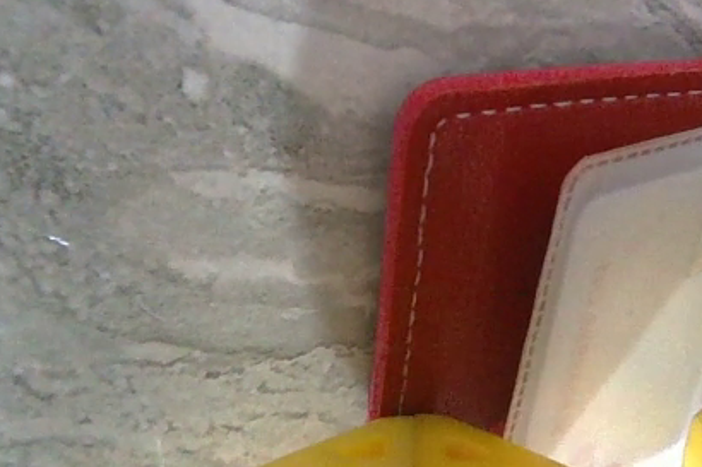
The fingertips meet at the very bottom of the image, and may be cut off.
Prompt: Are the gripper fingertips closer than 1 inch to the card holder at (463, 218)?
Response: no

